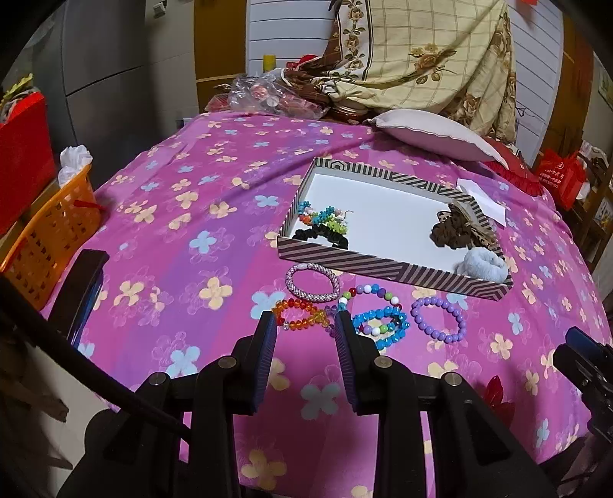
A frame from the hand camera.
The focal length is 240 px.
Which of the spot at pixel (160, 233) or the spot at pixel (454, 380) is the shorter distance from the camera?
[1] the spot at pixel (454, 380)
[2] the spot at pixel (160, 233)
[1]
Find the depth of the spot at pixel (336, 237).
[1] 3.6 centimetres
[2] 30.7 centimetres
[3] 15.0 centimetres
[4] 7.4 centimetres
[2]
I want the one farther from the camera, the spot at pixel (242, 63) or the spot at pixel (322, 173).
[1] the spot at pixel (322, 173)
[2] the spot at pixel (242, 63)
[2]
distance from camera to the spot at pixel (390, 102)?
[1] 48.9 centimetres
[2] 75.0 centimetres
[2]
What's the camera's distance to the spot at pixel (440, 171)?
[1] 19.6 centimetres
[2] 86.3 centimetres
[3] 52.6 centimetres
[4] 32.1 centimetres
[3]
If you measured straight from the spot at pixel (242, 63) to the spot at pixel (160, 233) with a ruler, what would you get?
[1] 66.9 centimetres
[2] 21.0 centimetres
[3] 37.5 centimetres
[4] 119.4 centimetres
[4]
